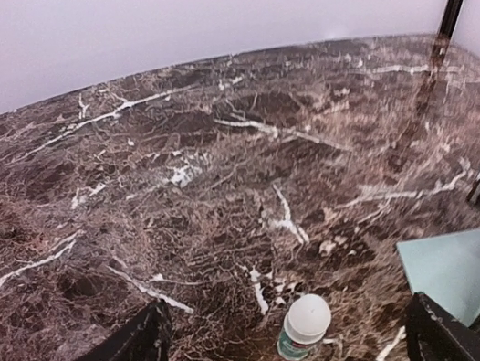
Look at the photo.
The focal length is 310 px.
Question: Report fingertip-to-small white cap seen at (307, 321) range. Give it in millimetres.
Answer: 54 mm

